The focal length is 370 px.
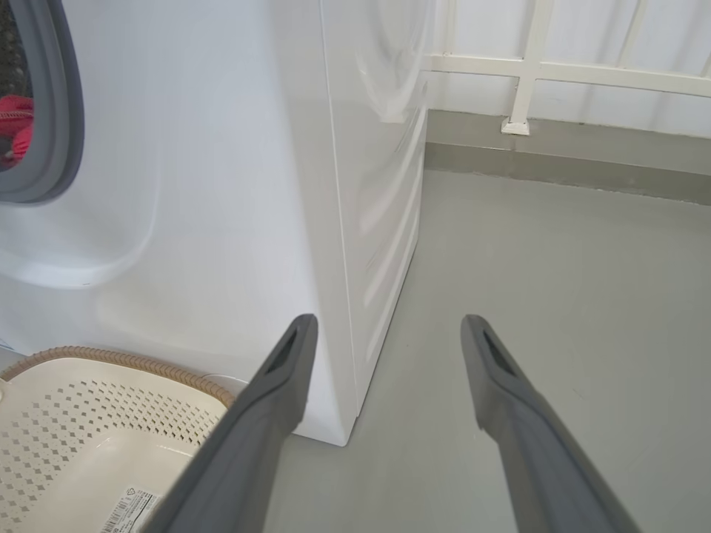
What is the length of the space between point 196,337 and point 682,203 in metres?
1.117

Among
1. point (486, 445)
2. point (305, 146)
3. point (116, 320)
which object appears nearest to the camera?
point (305, 146)

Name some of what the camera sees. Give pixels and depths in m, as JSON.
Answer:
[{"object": "white railing", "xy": [607, 74], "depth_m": 0.889}]

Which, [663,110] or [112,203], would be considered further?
[663,110]

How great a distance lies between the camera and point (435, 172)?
40.26 inches

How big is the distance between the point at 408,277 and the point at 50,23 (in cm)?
56.7

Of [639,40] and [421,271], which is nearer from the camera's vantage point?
[421,271]

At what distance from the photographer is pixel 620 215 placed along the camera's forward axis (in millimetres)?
825

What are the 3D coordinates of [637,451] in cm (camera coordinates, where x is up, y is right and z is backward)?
(-23.6, 36.0, -41.5)

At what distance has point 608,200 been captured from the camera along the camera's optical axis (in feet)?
2.874

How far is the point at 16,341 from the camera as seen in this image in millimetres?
510

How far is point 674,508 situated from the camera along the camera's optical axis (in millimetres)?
361

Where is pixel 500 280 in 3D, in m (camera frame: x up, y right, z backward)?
(-0.028, 0.275, -0.674)

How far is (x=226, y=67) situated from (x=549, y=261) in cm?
71.1

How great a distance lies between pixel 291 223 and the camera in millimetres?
215

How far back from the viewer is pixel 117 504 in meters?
0.404

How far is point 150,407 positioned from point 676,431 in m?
0.675

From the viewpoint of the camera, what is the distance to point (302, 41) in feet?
0.577
